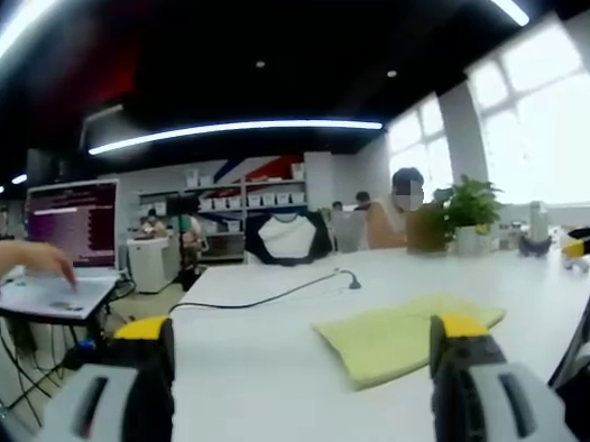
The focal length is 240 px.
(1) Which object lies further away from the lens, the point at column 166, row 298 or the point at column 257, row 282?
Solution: The point at column 166, row 298 lies farther out.
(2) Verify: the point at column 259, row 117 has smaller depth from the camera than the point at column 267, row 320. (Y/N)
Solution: N
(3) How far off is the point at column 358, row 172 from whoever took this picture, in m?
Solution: The camera is 5.6 meters from the point at column 358, row 172.
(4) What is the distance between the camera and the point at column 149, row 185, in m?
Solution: Looks like 5.0 meters.
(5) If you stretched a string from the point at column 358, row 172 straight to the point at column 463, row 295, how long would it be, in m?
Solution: Somewhere around 5.4 meters.
